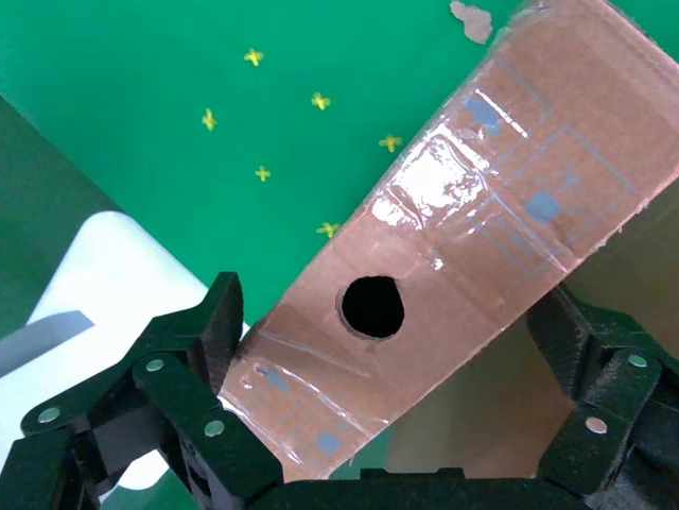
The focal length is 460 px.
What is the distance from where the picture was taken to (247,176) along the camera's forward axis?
0.380 metres

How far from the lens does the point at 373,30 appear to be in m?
0.313

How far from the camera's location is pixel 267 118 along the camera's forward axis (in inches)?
14.10

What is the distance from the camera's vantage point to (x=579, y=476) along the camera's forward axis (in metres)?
0.070

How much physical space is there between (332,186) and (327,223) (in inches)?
1.21

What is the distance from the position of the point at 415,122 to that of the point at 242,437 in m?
0.283

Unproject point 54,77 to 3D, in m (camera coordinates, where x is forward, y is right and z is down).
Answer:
(0.407, -0.245, -0.153)

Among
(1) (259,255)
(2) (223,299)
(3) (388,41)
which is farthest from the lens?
(1) (259,255)

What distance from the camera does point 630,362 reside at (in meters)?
0.099

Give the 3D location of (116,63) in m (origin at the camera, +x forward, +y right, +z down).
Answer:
(0.384, -0.182, -0.156)

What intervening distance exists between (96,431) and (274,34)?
1.019ft

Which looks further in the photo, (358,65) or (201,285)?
(201,285)

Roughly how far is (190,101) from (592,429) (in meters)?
0.370

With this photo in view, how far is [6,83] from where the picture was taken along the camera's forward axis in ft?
1.398

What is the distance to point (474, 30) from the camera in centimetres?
29.4

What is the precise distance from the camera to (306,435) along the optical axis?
0.468 ft

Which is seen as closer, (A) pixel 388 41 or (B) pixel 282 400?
(B) pixel 282 400

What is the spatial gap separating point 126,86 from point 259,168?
0.432 feet

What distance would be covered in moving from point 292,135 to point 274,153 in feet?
0.071

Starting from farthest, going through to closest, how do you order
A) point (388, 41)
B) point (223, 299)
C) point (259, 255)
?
point (259, 255) → point (388, 41) → point (223, 299)

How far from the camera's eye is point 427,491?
0.068 metres

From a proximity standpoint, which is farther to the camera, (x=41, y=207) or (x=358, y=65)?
(x=41, y=207)

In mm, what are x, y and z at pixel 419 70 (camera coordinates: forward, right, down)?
(313, 54, -125)
